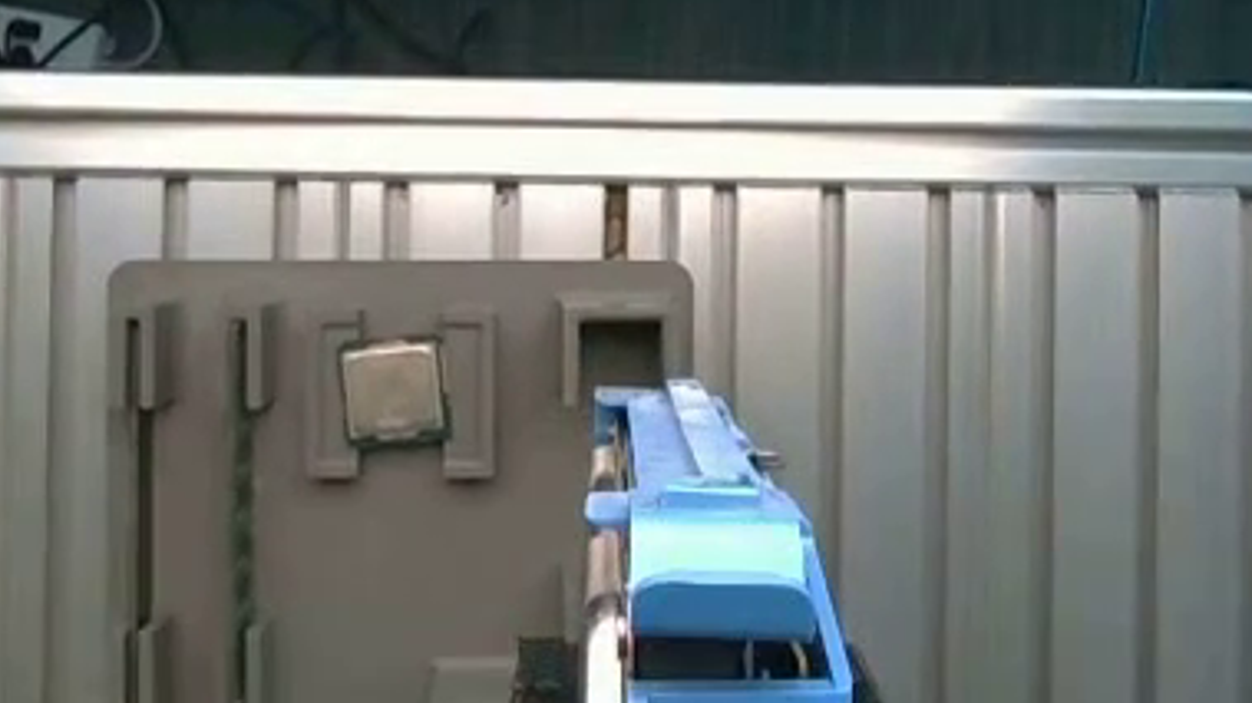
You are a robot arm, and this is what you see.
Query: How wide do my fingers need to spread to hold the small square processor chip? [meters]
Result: 0.033
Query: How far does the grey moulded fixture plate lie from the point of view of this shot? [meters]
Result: 0.457
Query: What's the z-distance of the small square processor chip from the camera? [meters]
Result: 0.456
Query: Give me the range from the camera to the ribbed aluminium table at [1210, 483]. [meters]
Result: 0.490
